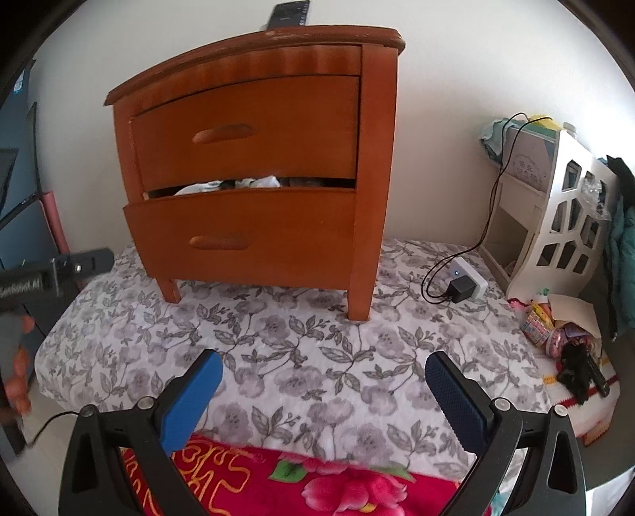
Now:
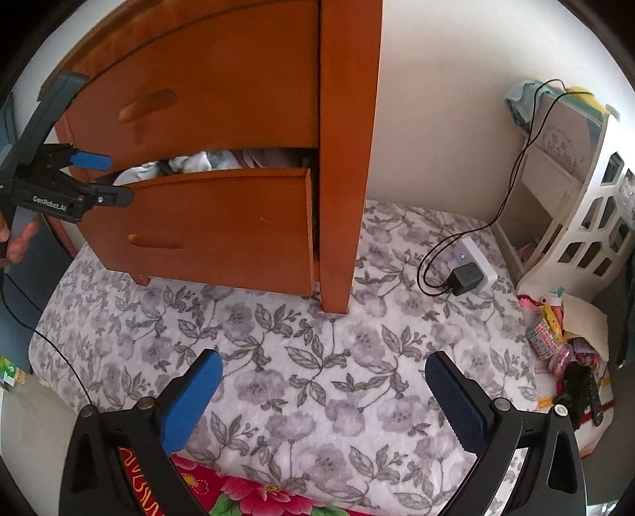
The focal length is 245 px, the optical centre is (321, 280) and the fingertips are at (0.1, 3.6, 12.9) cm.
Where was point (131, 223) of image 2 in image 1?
[200, 226]
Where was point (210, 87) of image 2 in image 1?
[282, 127]
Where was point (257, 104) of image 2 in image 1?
[315, 144]
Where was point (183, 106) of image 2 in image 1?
[257, 138]
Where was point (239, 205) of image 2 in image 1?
[306, 212]
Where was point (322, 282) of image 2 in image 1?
[350, 291]
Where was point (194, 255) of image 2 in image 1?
[255, 256]
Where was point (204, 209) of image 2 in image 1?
[277, 215]
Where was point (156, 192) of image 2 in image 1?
[234, 199]
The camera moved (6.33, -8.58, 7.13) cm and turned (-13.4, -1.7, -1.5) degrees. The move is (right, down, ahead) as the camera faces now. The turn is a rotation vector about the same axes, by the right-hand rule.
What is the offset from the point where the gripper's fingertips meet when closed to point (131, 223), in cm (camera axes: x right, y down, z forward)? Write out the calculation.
Match in image 1: (200, 226)
Lens distortion: too large to triangulate
Estimated depth ≈ 22.1 cm
Right of the camera ≈ -22.6 cm
Down from the camera ≈ -6.7 cm
From the fingertips = (right, down, depth) - fingertips = (-22.6, -6.7, 22.1) - (0.1, 3.6, 12.9) = (-22.7, -10.3, 9.2) cm
Between the fingers? no
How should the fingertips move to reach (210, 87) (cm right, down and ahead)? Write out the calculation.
Match in image 1: (282, 127)
Lens distortion: too large to triangulate
Estimated depth ≈ 15.4 cm
Right of the camera ≈ -10.2 cm
Down from the camera ≈ -17.6 cm
From the fingertips = (right, down, depth) - fingertips = (-10.2, -17.6, 15.4) - (0.1, 3.6, 12.9) = (-10.3, -21.2, 2.5) cm
Between the fingers? no
